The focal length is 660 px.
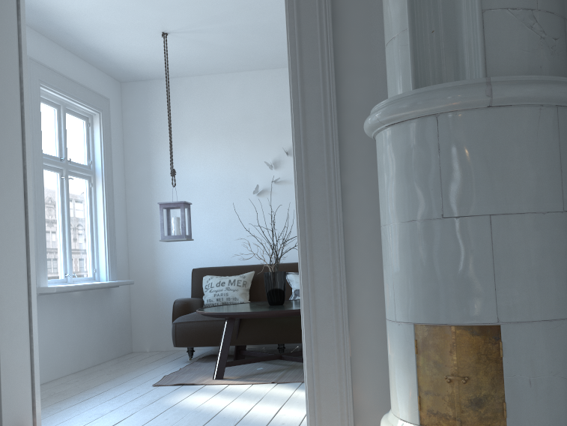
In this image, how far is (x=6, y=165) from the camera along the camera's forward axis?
2.98 metres

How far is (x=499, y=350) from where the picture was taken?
1.87 meters

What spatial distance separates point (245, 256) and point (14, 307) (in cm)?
388

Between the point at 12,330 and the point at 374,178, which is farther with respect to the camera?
the point at 12,330

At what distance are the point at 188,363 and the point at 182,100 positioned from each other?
108 inches

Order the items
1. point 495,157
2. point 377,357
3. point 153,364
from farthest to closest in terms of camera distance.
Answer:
point 153,364
point 377,357
point 495,157

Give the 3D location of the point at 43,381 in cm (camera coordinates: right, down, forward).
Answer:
(-187, 131, 523)

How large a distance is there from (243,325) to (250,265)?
94 centimetres

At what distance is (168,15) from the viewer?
5303mm

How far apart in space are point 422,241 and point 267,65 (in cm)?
500

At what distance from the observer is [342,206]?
8.50 feet

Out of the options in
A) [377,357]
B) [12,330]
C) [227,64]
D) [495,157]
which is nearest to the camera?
[495,157]

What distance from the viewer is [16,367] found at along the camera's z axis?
2.93m

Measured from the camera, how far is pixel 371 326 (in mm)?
2565

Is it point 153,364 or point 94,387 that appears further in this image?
point 153,364

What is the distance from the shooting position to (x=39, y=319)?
5.25m

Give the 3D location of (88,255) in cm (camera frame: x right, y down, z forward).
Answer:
(-182, 40, 630)

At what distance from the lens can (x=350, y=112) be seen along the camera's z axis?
2.63 m

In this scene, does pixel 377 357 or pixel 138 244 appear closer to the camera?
pixel 377 357

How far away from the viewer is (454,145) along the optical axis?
1947mm

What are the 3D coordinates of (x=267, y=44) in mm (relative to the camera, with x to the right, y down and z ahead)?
(-138, -1517, 6082)

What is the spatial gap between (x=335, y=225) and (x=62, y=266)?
3.87 metres

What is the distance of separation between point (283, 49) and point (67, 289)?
113 inches
